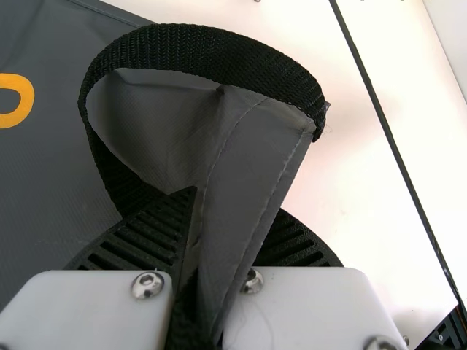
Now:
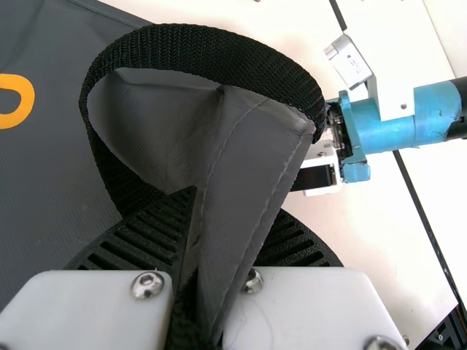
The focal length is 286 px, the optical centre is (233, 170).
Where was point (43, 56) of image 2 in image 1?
[41, 55]
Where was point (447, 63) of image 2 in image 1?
[447, 61]
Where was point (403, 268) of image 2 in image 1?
[402, 269]
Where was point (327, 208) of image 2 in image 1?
[326, 209]
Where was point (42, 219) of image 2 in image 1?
[40, 219]
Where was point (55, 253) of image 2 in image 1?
[53, 253]
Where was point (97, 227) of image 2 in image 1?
[95, 227]
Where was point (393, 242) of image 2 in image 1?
[393, 242]
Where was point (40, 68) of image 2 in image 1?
[38, 67]
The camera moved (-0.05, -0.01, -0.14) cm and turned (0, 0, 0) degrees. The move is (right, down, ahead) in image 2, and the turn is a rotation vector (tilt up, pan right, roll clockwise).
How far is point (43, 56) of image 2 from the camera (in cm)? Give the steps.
Match in image 1: (41, 55)
Lens distortion: small
With the camera's turn undone = (41, 55) rotated by (0, 0, 0) degrees = (41, 55)
Shift in x = 41 - 43 = -2 px, too small to triangulate
Estimated depth: about 27.7 cm
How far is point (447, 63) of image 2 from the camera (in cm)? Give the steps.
Match in image 1: (447, 61)
Lens distortion: small
With the camera's turn undone = (447, 61) rotated by (0, 0, 0) degrees = (447, 61)
Shift in y = 61 - 63 = -2 px, too small to triangulate
Estimated depth: about 61.7 cm
